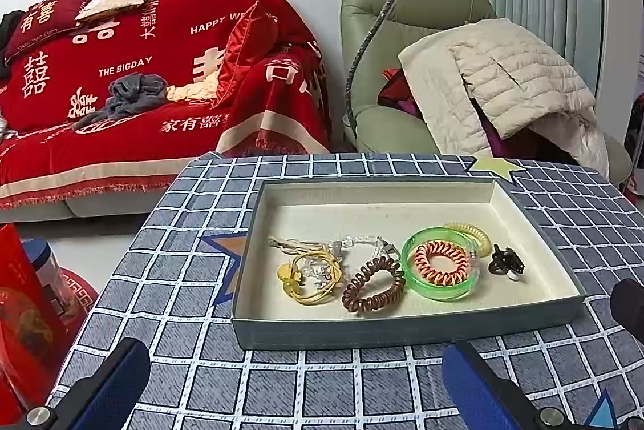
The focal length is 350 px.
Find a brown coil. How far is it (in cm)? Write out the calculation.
Location: (384, 298)
Opposite edges: (358, 272), (391, 304)
Size in pixels = sqrt((391 - 358)^2 + (304 - 272)^2) = 46 px
Physical size ≈ 3.8 cm
Distance from the camera = focal length * physical size / size in pixels = 350 * 3.8 / 46 = 28.9 cm
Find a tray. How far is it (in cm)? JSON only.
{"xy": [391, 208], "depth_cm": 39.7}
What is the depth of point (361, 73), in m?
1.115
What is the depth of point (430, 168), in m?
0.485
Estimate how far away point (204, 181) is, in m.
0.485
